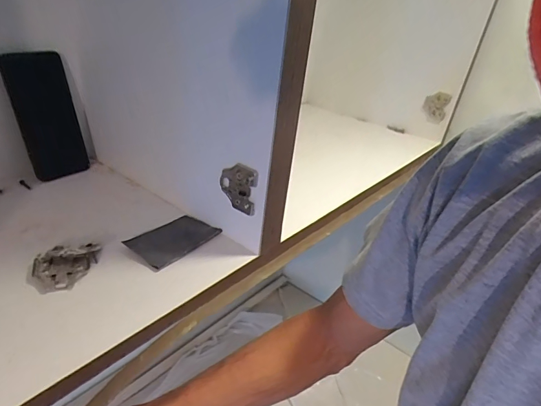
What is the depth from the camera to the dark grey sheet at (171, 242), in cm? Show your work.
Edges: (143, 261), (220, 228)
Real size across the line of sight ≈ 9.8 cm
Size in the image = √((220 - 143)² + (261 - 228)²) = 84 px
Focal length ≈ 380 px
Distance = focal length × real size / size in the image = 380 × 9.8 / 84 = 44.3 cm
